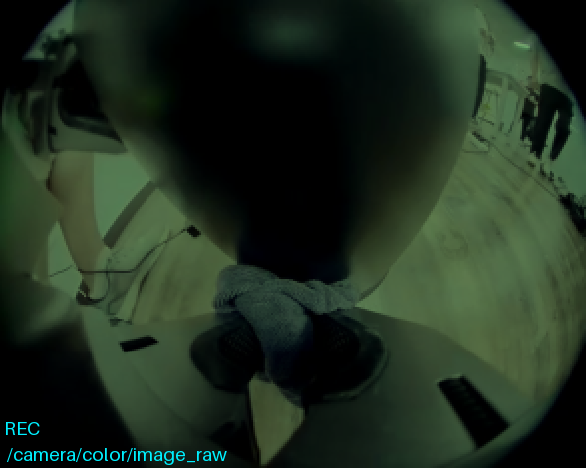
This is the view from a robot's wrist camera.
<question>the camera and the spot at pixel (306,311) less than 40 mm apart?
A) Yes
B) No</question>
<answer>B</answer>
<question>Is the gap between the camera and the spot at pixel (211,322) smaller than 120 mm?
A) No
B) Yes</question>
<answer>B</answer>
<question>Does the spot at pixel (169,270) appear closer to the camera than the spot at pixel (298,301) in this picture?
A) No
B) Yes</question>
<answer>A</answer>
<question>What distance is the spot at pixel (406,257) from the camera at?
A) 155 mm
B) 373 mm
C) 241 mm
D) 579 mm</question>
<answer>A</answer>
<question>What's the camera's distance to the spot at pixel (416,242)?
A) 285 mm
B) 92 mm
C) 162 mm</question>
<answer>C</answer>
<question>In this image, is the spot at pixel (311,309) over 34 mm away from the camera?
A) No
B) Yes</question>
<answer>B</answer>
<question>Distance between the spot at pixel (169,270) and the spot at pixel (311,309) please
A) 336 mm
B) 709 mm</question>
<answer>A</answer>
